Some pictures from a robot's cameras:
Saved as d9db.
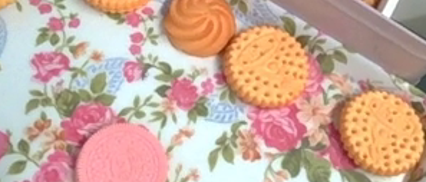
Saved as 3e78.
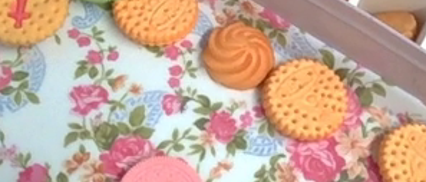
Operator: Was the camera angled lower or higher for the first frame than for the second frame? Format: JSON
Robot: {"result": "lower"}
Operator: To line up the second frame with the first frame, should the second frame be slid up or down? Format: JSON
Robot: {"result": "up"}
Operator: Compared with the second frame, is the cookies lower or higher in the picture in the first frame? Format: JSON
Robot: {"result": "higher"}
